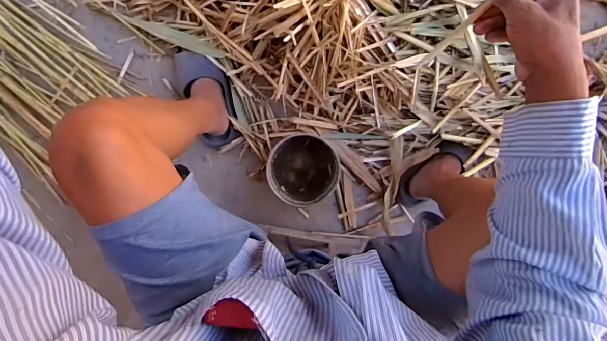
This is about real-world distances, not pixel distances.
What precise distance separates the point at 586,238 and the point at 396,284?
0.239 meters

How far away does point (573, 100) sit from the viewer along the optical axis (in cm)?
35.6

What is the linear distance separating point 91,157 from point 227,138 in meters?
0.460

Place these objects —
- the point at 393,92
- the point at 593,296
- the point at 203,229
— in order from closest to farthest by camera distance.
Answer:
the point at 593,296, the point at 203,229, the point at 393,92

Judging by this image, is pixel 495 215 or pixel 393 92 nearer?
pixel 495 215

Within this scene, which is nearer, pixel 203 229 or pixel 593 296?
pixel 593 296

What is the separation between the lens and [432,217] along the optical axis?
64.3cm

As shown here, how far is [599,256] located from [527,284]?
0.223ft

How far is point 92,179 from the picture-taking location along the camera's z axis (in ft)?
1.383

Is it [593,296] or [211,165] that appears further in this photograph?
[211,165]

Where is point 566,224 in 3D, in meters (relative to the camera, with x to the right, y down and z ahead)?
(0.253, 0.052, 0.360)

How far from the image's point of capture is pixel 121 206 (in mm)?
442

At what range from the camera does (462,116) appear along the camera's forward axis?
2.686ft

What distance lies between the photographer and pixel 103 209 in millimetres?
436

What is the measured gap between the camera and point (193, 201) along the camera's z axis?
52.5 cm

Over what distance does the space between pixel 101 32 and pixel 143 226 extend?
0.607 metres

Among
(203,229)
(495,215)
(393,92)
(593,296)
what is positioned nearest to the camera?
(593,296)

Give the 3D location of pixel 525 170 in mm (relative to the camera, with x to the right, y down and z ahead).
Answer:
(234, 0, 393)

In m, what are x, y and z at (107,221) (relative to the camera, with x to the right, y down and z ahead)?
(-0.232, 0.060, 0.442)

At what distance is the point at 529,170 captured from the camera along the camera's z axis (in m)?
0.388

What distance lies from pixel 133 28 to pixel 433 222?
0.752 m

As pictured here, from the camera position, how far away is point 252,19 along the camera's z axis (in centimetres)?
75.2

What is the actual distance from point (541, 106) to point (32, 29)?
98.1 cm
